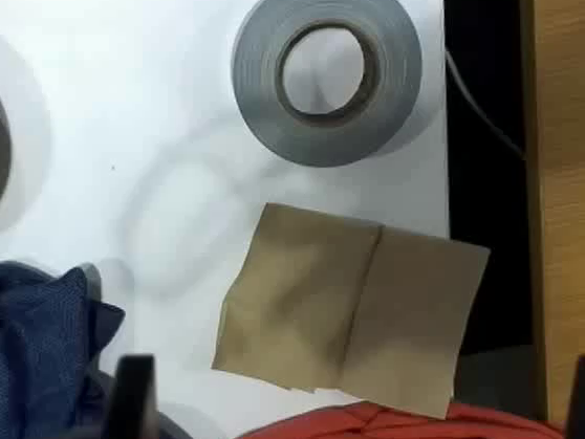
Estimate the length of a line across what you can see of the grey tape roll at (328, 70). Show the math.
True size ~ 15.9 cm
Edge pixels: (232, 70), (421, 70)
Size in pixels = 421 - 232 = 189 px
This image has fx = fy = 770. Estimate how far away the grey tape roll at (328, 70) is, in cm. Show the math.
Distance = focal length * true size / size in pixels = 770 * 15.9 / 189 = 64.8 cm
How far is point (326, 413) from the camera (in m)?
0.764
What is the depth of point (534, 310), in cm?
78.6
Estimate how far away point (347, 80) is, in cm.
65.1
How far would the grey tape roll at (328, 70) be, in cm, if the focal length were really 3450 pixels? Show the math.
Distance = focal length * true size / size in pixels = 3450 * 15.9 / 189 = 290.2 cm
